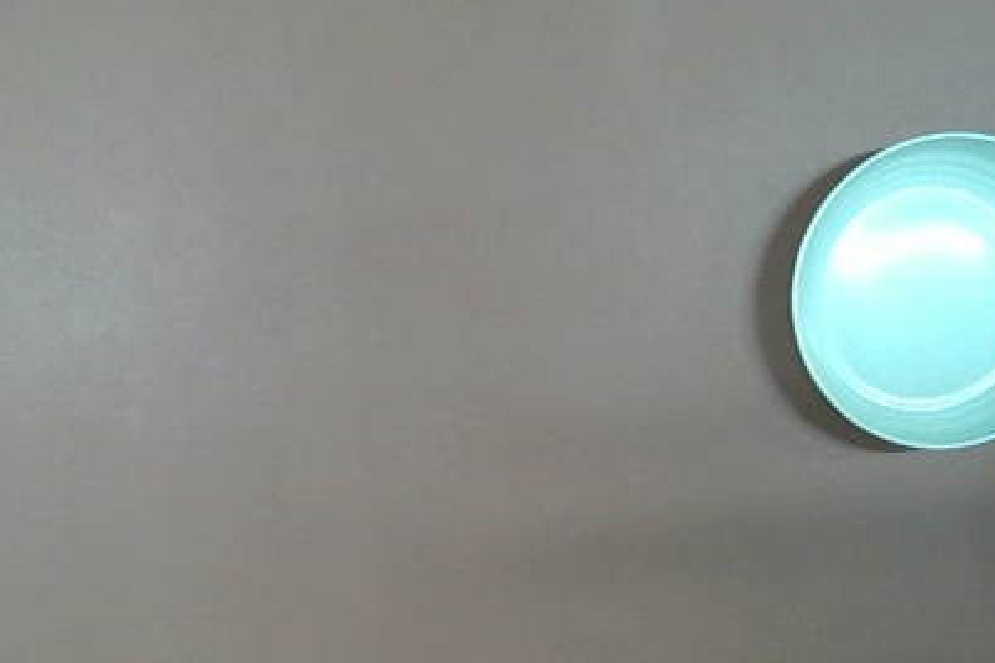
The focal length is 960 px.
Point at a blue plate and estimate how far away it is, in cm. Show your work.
Location: (949, 278)
Endpoints: (947, 134), (947, 446)
Apparent span = 446 - 134 = 312 px
True span: about 19.7 cm
Depth = focal length * true span / apparent span = 960 * 19.7 / 312 = 60.6 cm
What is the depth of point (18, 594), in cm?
64.9
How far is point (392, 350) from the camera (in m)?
0.631
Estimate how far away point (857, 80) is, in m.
0.614
